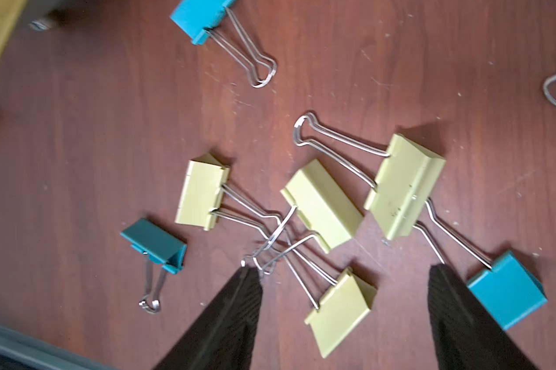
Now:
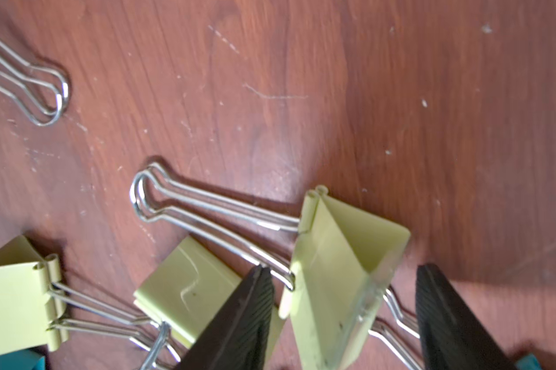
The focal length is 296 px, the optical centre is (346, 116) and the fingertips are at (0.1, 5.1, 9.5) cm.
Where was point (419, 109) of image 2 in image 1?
[456, 97]
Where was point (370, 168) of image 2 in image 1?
[428, 125]
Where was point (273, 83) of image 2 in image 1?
[385, 78]
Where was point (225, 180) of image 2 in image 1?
[347, 127]
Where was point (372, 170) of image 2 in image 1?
[429, 127]
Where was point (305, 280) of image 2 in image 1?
[382, 186]
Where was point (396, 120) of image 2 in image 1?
[444, 101]
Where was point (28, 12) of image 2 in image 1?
[267, 31]
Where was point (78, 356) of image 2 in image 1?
[209, 247]
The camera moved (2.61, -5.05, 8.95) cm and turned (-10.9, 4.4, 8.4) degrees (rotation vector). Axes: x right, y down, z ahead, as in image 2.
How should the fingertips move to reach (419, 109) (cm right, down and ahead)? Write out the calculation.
Same point in image 1: (456, 97)
Lens distortion: small
Corrected for the turn = (456, 97) rotated by (10.9, -4.4, -8.4) degrees = (426, 26)
Disparity in y = 26 − 109 = -83 px
Pixels from centre = 26 − 116 = -90 px
Depth = (focal length × move down − pixels from centre × move ahead) / disparity = (296 × (-5.05) − (-90) × 8.95) / (-83) = (-1494.8 − (-805.5)) / (-83) = -689.3 / (-83) = 8.3 cm
Right of the camera = (x − centre x) × depth / focal length = (419 − 346) × 8.3 / 296 = 2.0 cm
Down from the camera = (y − centre y) × depth / focal length = (109 − 116) × 8.3 / 296 = -0.2 cm
From the fingertips = (right, down, depth) − fingertips = (2.0, -0.2, 8.3) − (0.1, 5.1, 9.5) = (1.9, -5.3, -1.2) cm
Between the fingers? no
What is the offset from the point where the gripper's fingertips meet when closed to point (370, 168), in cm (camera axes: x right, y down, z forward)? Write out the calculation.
Same point in image 1: (428, 125)
Lens distortion: small
Corrected for the turn = (428, 125) rotated by (10.9, -4.4, -8.4) degrees = (401, 58)
Disparity in y = 58 − 168 = -110 px
Pixels from centre = 58 − 116 = -58 px
Depth = (focal length × move down − pixels from centre × move ahead) / disparity = (296 × (-5.05) − (-58) × 8.95) / (-110) = (-1494.8 − (-519.1)) / (-110) = -975.7 / (-110) = 8.9 cm
Right of the camera ≈ 0.7 cm
Down from the camera ≈ 1.4 cm
From the fingertips = (right, down, depth) − fingertips = (0.7, 1.4, 8.9) − (0.1, 5.1, 9.5) = (0.6, -3.7, -0.6) cm
Between the fingers? no
